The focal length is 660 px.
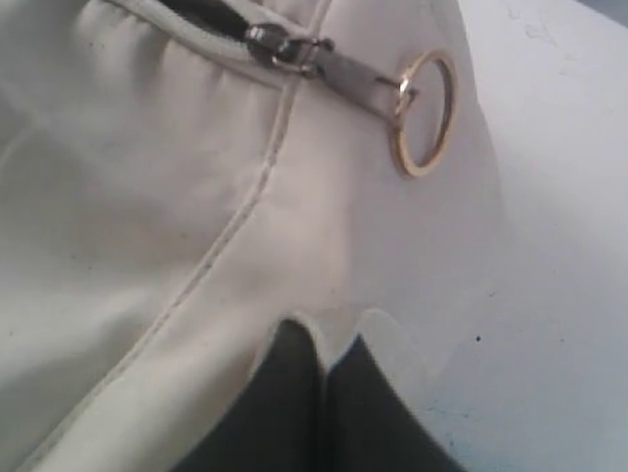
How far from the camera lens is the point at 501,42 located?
0.382 metres

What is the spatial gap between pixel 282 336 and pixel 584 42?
339 millimetres

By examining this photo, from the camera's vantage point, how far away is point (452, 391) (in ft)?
1.021

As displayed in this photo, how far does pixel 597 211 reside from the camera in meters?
0.341

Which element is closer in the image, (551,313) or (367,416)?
(367,416)

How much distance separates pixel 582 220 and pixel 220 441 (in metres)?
0.301

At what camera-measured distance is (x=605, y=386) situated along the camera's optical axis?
309 mm

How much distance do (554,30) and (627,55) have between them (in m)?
0.043

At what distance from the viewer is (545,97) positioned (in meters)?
0.367

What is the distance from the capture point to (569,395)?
0.309 metres

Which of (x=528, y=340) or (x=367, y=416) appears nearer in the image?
(x=367, y=416)

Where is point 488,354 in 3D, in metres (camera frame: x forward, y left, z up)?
(0.317, -0.082, -0.055)

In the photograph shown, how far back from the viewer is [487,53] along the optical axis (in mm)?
380

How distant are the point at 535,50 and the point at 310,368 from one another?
33.3 centimetres

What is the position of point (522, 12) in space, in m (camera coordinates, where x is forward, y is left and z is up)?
(0.390, -0.124, 0.133)

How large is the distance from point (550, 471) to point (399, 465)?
0.828 feet

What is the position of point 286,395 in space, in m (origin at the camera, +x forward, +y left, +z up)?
(0.090, 0.004, -0.021)

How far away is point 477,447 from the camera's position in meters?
0.302

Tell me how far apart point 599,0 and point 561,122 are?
0.483 feet

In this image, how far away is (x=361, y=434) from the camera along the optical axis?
0.270 feet
